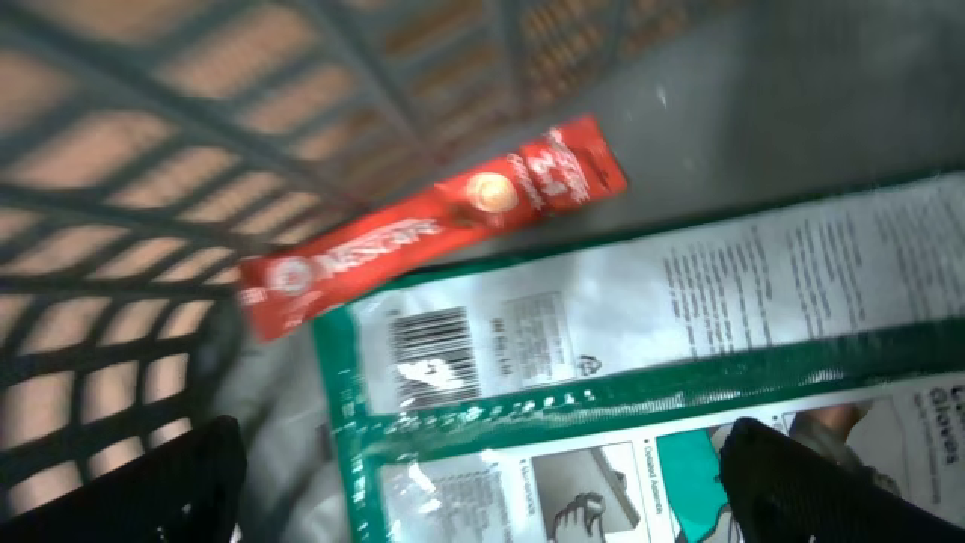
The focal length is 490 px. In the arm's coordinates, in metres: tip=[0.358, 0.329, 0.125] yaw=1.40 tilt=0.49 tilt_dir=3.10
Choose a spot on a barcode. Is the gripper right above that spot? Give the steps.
Barcode: pixel (438, 376)
Going straight down, the gripper lands at: (500, 364)
Error right in the image ~ -0.024 m
Error up in the image ~ -0.006 m
Image right, in the arm's axes = (cos(yaw), sin(yaw)) = (cos(1.40), sin(1.40)) = (0.170, 0.985)
Image up, in the arm's axes = (-sin(yaw), cos(yaw)) = (-0.985, 0.170)
Move = error right * image right + error up * image up = -0.024 * (0.170, 0.985) + (-0.006) * (-0.985, 0.170) = (0.002, -0.025) m
Goal = tip + move = (0.358, 0.329) + (0.002, -0.025) = (0.360, 0.304) m
Distance to move = sqrt(0.002**2 + (-0.025)**2) = 0.025 m
Lined up (within 0.02 m)? 0.025 >= 0.02, so no
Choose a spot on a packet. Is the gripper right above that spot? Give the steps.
Packet: pixel (540, 181)
Going straight down, the gripper lands at: (500, 364)
Error right in the image ~ 0.016 m
Error up in the image ~ 0.073 m
Image right, in the arm's axes = (cos(yaw), sin(yaw)) = (cos(1.40), sin(1.40)) = (0.170, 0.985)
Image up, in the arm's axes = (-sin(yaw), cos(yaw)) = (-0.985, 0.170)
Move = error right * image right + error up * image up = 0.016 * (0.170, 0.985) + 0.073 * (-0.985, 0.170) = (-0.069, 0.028) m
Goal = tip + move = (0.358, 0.329) + (-0.069, 0.028) = (0.289, 0.357) m
Distance to move = sqrt((-0.069)**2 + 0.028**2) = 0.074 m
Lined up (within 0.02 m)? 0.074 >= 0.02, so no
